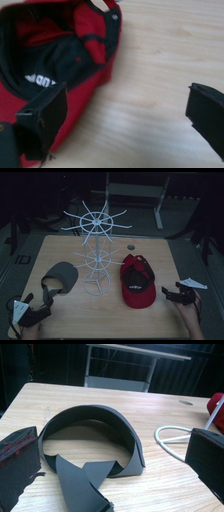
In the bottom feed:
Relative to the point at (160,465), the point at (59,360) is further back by 129.9cm.
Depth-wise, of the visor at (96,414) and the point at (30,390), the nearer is the visor at (96,414).
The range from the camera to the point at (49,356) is 159.4cm.
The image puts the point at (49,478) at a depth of 17.4cm.
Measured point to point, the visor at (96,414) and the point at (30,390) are 28.9cm apart.
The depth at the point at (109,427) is 30.9cm.
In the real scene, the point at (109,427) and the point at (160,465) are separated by 12.1cm, point to point.
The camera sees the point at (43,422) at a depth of 28.1cm.
